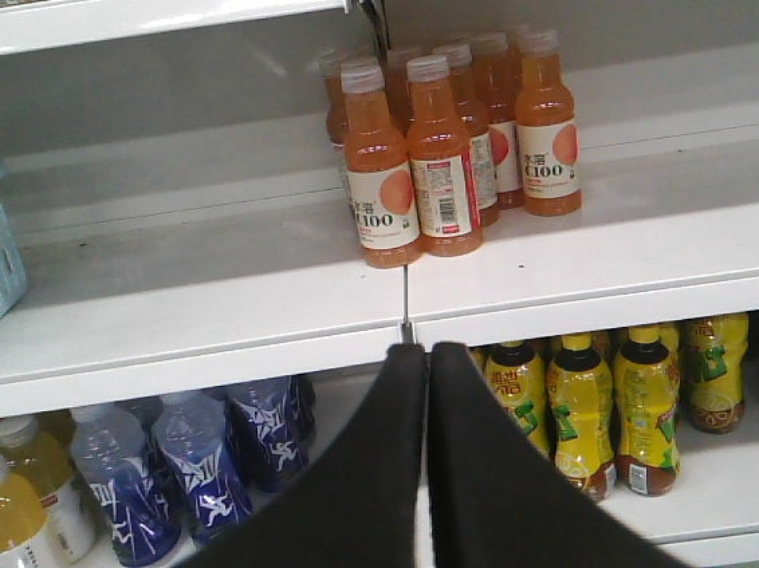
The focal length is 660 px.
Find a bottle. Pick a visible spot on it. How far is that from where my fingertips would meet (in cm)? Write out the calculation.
Where the fingertips would meet: at (426, 391), depth ≈ 12.0 cm
Bottle: at (439, 142), depth ≈ 63.6 cm
Ahead = object depth − fingertip depth = 63.6 − 12.0 = 51.6 cm
Right of the fingertips ≈ 1.2 cm
Down from the fingertips ≈ -11.0 cm
Total distance = √(ahead² + right² + down²) = √(51.6² + 1.2² + (-11.0)²) = 52.8 cm
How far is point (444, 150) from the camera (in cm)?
63.7
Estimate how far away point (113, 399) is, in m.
0.582
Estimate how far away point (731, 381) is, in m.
0.771
